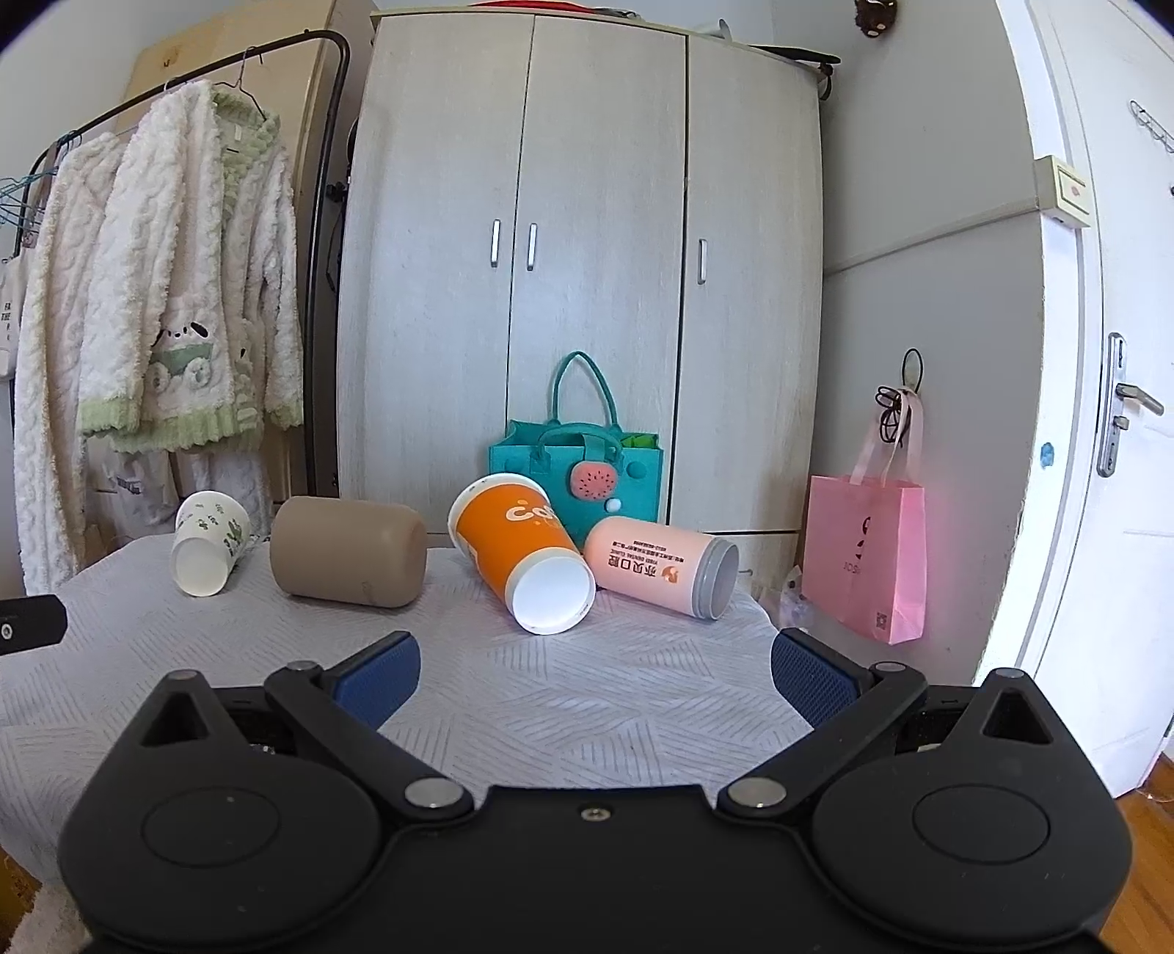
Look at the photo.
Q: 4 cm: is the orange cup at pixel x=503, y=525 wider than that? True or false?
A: true
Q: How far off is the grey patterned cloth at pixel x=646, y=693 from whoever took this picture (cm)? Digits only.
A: 30.0
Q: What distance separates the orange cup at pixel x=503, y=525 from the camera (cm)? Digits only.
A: 38.9
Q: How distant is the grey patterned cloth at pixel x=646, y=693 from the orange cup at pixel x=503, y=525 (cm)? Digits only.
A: 16.1
